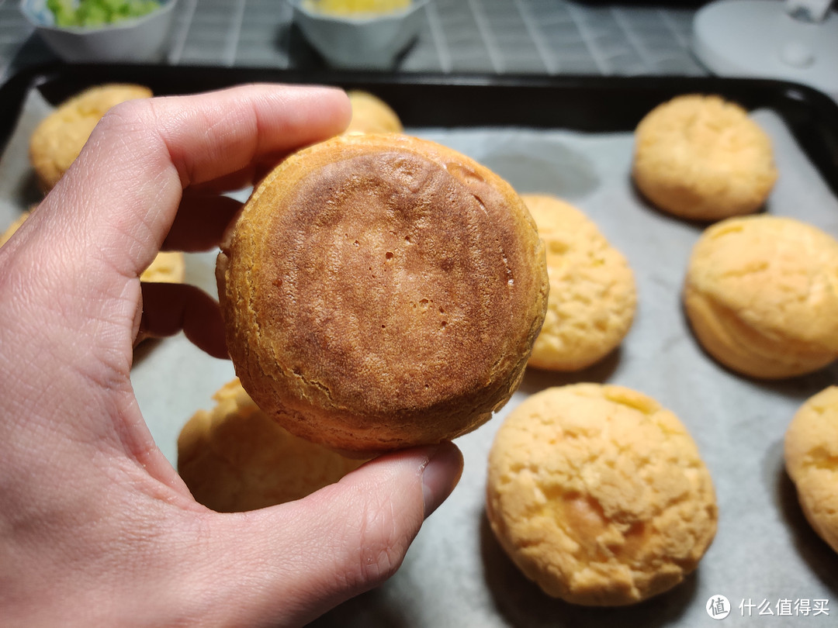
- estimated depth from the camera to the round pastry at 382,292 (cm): 17.0
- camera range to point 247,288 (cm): 17.1
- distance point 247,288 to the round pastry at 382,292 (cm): 3.1
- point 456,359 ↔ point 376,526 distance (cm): 4.2
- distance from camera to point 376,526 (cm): 16.9
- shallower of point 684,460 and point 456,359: point 456,359
